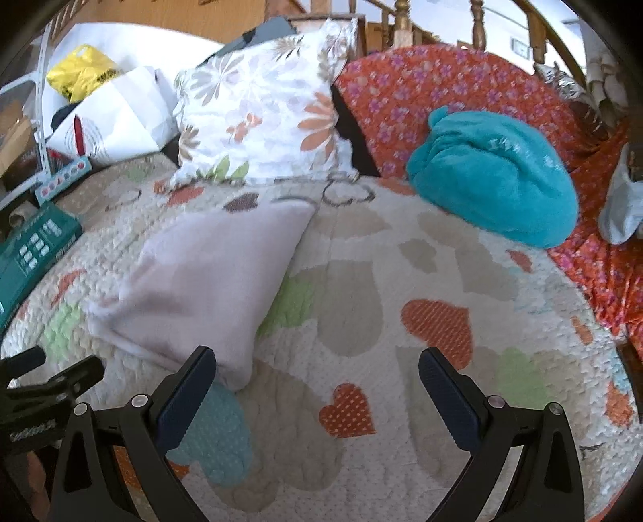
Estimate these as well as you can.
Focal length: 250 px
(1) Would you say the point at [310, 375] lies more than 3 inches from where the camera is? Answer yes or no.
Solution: Yes.
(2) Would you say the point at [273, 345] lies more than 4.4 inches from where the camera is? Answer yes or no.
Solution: Yes.
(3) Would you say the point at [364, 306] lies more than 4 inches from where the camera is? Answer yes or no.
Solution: Yes.
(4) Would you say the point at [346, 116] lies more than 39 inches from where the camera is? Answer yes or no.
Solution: No.
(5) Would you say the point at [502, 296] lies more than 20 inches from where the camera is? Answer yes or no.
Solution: No.
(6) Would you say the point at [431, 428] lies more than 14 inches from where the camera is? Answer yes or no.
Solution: No.
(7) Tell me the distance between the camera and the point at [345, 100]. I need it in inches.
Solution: 18.2 inches.
